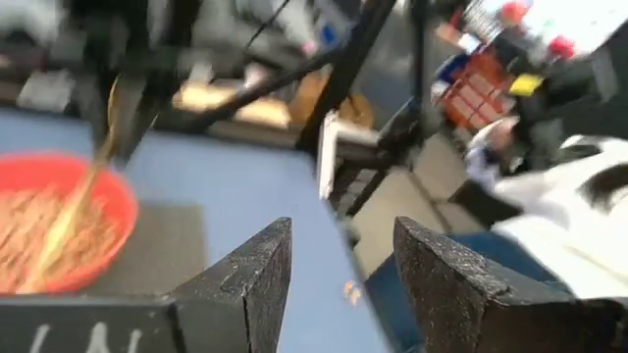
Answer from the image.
My fingers vs the gold spoon at [62, 230]: how far apart, left to right?
A) right: 0.24 m
B) left: 0.24 m
Answer:
B
Need depth of the gold spoon at [62, 230] from the camera.
A) 0.15 m
B) 0.93 m
C) 0.51 m
D) 0.28 m
Answer:
D
